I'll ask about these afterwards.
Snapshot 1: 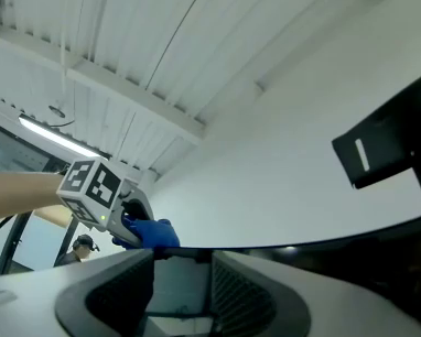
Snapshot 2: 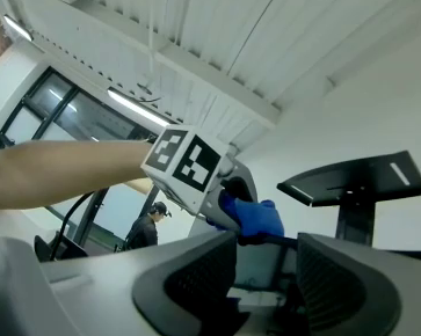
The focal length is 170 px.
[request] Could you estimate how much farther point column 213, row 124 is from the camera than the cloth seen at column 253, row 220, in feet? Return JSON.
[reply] {"value_ft": 7.4}
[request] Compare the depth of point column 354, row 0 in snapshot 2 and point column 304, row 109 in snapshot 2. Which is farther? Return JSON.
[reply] {"value": "point column 304, row 109 in snapshot 2"}
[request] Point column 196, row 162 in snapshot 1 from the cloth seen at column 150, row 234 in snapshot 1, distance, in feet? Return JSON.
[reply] {"value_ft": 4.1}
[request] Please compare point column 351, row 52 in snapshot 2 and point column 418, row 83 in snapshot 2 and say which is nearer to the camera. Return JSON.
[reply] {"value": "point column 418, row 83 in snapshot 2"}
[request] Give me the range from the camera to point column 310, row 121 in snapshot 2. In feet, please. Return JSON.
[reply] {"value_ft": 3.6}
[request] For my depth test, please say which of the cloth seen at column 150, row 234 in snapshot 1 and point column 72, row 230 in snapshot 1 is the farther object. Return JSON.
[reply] {"value": "point column 72, row 230 in snapshot 1"}
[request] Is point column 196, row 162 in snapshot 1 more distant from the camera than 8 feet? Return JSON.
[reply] {"value": false}
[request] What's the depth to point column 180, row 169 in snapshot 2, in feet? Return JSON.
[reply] {"value_ft": 0.7}
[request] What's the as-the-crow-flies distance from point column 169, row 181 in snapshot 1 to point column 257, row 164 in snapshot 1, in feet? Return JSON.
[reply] {"value_ft": 4.3}
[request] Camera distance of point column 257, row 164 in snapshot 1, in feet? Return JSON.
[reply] {"value_ft": 3.0}
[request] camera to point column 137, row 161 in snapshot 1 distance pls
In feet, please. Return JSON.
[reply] {"value_ft": 7.9}
